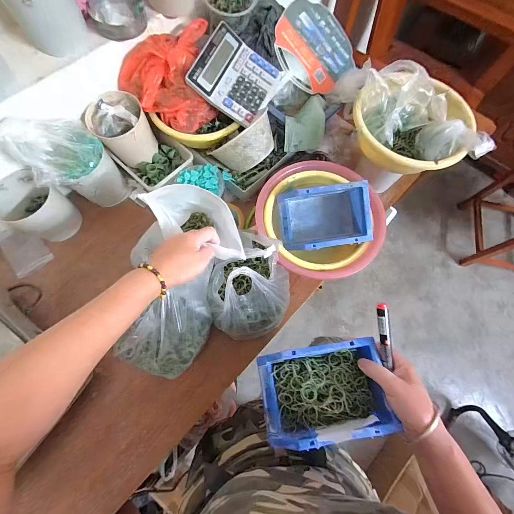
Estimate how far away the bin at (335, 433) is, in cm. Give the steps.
Edges: (267, 440), (396, 416)
Real size ~ 19.1 cm
Size in pixels = sqrt((396 - 267)**2 + (440 - 416)**2) = 131 px
Focal length ~ 260 px
Depth = focal length * real size / size in pixels = 260 * 19.1 / 131 = 37.9 cm
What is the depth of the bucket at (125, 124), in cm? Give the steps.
Edges: (93, 101), (151, 160)
Real size ~ 18.7 cm
Size in pixels = sqrt((151 - 93)**2 + (160 - 101)**2) = 83 px
Depth = focal length * real size / size in pixels = 260 * 18.7 / 83 = 58.6 cm
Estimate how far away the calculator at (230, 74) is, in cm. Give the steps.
Edges: (200, 51), (267, 108)
Real size ~ 19.0 cm
Size in pixels = sqrt((267 - 200)**2 + (108 - 51)**2) = 88 px
Depth = focal length * real size / size in pixels = 260 * 19.0 / 88 = 56.1 cm
